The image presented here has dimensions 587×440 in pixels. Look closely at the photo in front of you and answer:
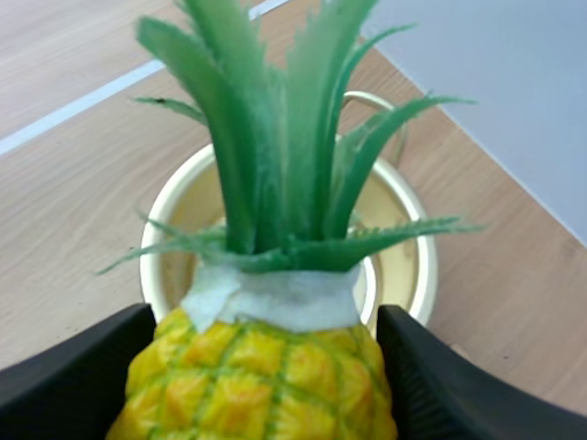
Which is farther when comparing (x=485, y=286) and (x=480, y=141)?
(x=480, y=141)

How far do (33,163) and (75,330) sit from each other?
0.429 ft

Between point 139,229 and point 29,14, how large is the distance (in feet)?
0.751

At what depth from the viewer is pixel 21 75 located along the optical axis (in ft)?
1.192

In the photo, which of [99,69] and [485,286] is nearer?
[485,286]

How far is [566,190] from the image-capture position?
1.065 feet

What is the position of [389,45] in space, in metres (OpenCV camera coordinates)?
(0.086, -0.156, 0.387)

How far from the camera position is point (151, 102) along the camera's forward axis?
36.1 centimetres

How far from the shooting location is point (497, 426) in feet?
0.200

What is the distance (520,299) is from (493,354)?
4.8cm

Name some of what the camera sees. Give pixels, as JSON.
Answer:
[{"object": "pineapple", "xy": [257, 394]}]

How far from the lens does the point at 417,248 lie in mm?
253

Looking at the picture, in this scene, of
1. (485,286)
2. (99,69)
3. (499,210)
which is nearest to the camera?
(485,286)

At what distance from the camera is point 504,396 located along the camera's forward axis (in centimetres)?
7.2

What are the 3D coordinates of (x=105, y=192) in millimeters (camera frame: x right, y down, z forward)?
(-138, -20, 332)

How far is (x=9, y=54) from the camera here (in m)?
0.370

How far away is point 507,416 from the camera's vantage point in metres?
0.064

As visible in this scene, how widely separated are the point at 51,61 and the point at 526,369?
438 millimetres
